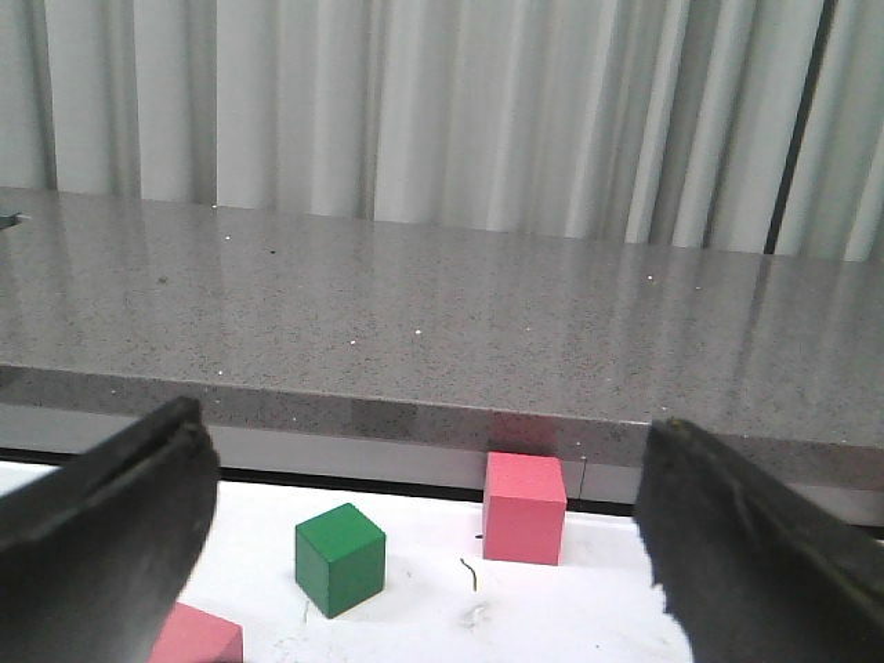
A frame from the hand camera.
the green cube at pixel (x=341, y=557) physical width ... 3 inches
